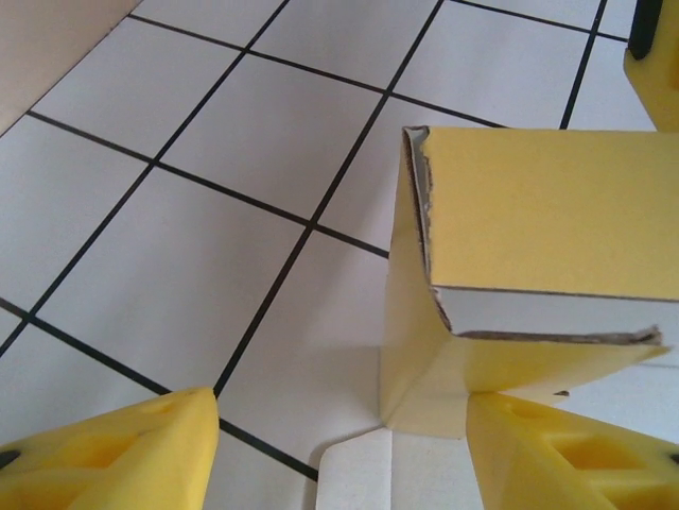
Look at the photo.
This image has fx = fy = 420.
How far is the paper box at column 534, row 281 from where the picture was taken? About 5.6 cm
lateral offset of the paper box at column 534, row 281 from the gripper fingers? 2.5 cm to the right
